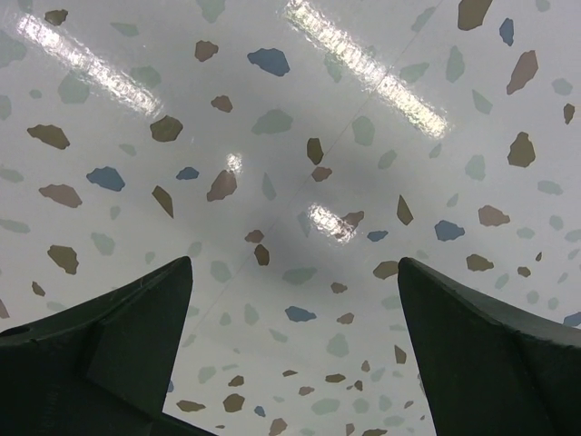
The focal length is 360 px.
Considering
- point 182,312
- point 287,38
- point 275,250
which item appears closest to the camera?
point 182,312

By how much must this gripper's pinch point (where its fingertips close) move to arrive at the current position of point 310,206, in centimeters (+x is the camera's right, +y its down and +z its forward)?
(0.9, -2.7, 4.8)

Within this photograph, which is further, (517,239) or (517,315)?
(517,239)

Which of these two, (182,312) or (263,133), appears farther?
(263,133)

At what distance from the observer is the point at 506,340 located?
0.239ft

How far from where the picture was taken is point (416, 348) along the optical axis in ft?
0.42

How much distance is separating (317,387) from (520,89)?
0.22 meters

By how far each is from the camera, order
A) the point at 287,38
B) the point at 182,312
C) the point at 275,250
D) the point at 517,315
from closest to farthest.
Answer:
the point at 517,315 < the point at 182,312 < the point at 287,38 < the point at 275,250

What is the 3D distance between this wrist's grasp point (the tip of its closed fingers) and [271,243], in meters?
0.06

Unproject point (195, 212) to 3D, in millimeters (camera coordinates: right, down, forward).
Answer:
(-56, -6, 195)

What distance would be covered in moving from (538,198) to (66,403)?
0.23m

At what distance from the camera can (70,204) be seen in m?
0.19

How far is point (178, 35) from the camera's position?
0.527 feet

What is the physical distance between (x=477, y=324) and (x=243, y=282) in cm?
15.0

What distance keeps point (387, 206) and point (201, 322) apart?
134 millimetres

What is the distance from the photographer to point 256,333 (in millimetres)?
229

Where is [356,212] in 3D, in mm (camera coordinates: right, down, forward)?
(33, -6, 200)

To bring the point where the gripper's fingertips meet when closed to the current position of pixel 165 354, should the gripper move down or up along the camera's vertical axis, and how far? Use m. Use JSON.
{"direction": "down", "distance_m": 0.026}

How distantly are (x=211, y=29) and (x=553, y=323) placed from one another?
0.17 m

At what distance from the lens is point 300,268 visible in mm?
212

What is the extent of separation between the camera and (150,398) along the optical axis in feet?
0.35

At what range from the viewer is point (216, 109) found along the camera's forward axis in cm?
17.4

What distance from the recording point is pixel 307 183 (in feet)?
0.63

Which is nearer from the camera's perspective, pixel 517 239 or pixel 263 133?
pixel 263 133

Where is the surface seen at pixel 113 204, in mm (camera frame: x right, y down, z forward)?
(-99, -10, 190)

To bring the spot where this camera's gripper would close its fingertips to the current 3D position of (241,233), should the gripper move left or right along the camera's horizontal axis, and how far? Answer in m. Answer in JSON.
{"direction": "left", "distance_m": 0.030}
